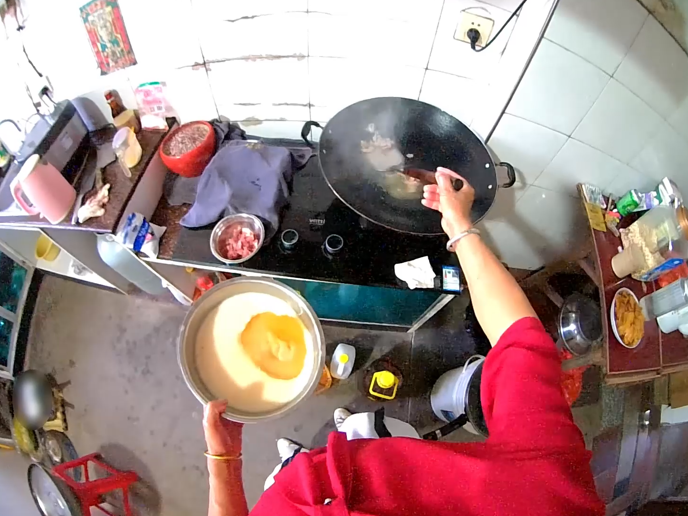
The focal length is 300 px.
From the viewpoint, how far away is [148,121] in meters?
0.783

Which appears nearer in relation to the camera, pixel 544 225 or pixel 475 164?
pixel 475 164

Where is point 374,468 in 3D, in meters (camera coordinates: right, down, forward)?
(0.029, 0.214, 0.245)

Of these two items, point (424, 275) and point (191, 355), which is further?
point (424, 275)

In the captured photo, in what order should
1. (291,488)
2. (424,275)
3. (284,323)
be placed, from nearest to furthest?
(291,488) < (284,323) < (424,275)

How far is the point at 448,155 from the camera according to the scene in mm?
716

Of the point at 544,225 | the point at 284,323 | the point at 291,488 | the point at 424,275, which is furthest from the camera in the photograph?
the point at 544,225

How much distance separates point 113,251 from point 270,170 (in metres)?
0.811

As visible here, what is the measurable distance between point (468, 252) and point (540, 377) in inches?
8.84

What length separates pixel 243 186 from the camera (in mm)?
713

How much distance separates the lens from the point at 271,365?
0.441 m

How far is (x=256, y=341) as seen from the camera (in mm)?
472

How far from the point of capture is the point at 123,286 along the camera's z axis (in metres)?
1.176

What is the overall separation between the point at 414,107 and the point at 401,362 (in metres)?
1.030

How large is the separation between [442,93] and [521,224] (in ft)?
2.084

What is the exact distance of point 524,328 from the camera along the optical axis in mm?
301

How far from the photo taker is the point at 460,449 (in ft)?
0.742

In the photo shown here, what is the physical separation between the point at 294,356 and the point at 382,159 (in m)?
0.502

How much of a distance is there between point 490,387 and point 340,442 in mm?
191

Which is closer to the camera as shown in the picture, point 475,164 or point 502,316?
point 502,316

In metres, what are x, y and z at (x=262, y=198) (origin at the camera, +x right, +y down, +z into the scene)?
(-0.202, -0.147, 0.704)

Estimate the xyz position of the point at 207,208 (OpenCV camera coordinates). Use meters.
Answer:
(-0.353, -0.128, 0.702)

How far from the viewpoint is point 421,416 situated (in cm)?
110.2
